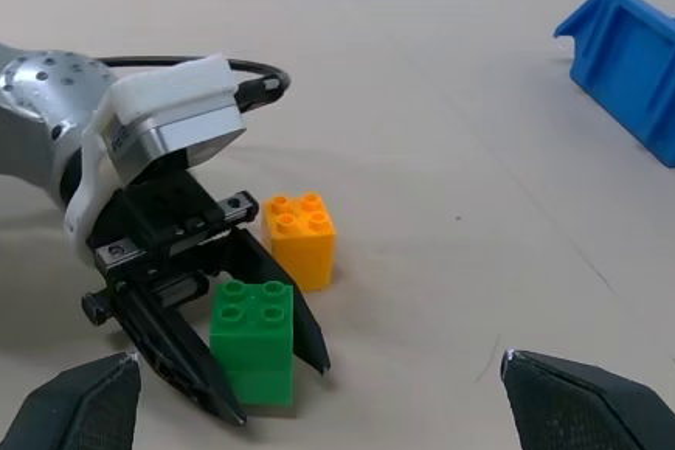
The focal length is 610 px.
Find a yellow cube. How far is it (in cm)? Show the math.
Location: (303, 239)
Edges: (264, 242), (335, 242)
Apparent span = 335 - 264 = 71 px
Real span ≈ 3.0 cm
Distance from the camera = focal length · real span / apparent span = 610 · 3.0 / 71 = 25.8 cm
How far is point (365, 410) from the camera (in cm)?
23.0
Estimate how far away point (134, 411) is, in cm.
9.4
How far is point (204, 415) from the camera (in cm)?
22.5
